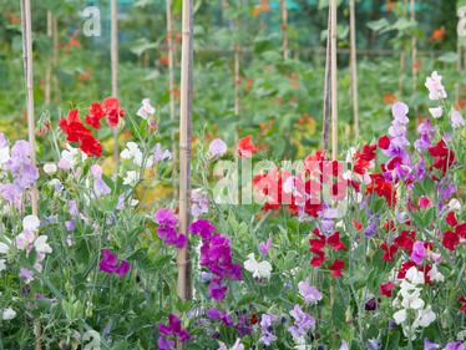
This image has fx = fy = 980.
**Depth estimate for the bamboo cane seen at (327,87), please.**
2.20m.

